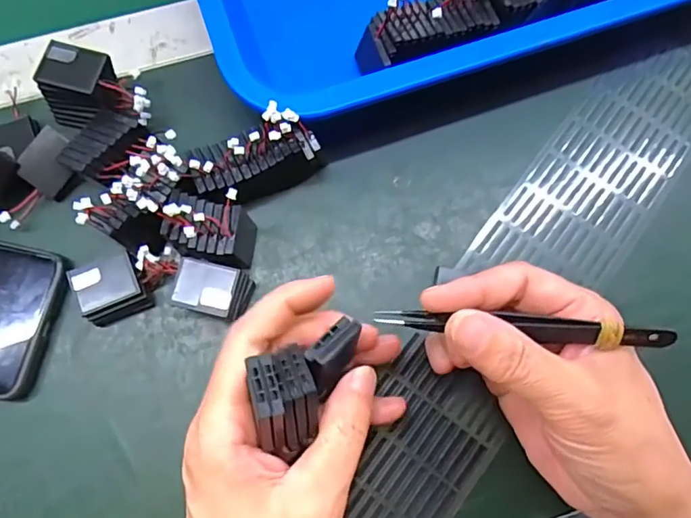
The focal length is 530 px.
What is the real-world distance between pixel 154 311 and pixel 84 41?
0.557 feet

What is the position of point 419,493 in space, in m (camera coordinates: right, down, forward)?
(0.037, 0.116, 0.263)

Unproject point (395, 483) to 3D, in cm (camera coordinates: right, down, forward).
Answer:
(2.5, 11.2, 26.5)

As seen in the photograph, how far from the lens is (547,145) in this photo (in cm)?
30.5

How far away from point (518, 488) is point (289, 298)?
0.153m

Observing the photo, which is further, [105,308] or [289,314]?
[105,308]

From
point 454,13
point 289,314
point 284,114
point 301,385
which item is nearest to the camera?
point 301,385

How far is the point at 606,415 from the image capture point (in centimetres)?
20.1

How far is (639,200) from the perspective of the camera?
299 millimetres

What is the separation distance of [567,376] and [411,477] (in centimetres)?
10.3

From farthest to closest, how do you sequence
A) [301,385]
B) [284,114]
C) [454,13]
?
1. [454,13]
2. [284,114]
3. [301,385]

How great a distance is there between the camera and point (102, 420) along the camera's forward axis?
0.882 feet

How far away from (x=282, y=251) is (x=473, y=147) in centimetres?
12.5

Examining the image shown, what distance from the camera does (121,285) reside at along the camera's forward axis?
0.269 m

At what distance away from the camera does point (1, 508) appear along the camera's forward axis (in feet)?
0.850

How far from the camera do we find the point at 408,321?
0.219 meters

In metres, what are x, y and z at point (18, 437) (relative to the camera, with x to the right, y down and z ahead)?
(-0.164, 0.090, 0.267)

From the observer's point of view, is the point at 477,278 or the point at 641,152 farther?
the point at 641,152

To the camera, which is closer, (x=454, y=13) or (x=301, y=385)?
(x=301, y=385)

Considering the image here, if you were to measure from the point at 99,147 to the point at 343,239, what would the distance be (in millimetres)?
134

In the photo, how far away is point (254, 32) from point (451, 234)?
0.558 ft

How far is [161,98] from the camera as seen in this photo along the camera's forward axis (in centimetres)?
31.5

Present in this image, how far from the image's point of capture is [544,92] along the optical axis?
31.5 centimetres
